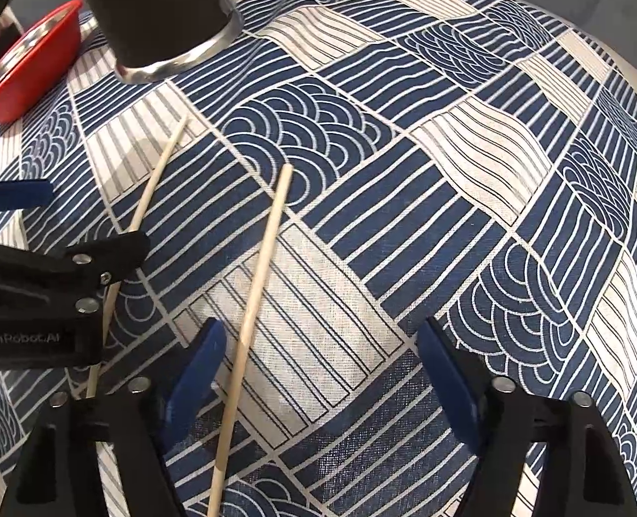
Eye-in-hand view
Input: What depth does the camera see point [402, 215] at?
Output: 14 centimeters
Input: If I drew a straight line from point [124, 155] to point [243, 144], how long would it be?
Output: 8 centimeters
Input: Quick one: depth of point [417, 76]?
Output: 17 centimeters
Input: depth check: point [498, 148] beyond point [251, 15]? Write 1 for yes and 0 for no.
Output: 0
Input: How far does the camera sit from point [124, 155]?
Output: 15 centimeters
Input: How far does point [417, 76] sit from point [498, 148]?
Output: 7 centimeters
